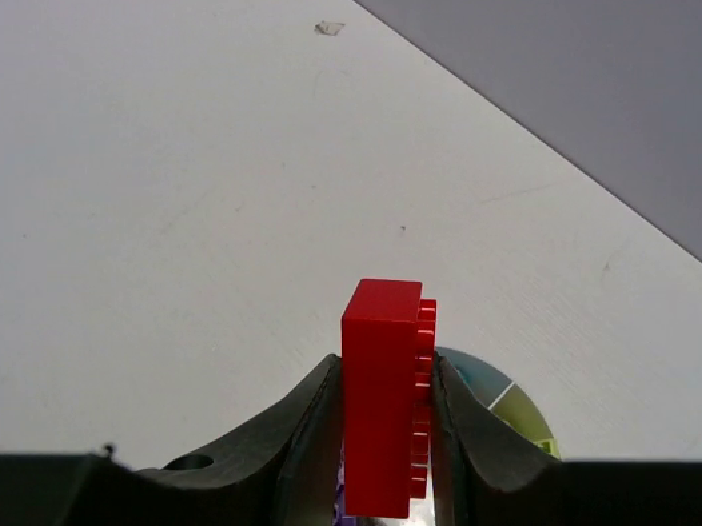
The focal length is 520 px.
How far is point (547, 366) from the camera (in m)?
0.398
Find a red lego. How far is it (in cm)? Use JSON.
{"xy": [387, 322], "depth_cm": 13.5}
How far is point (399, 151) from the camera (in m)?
0.483
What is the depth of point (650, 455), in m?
0.372
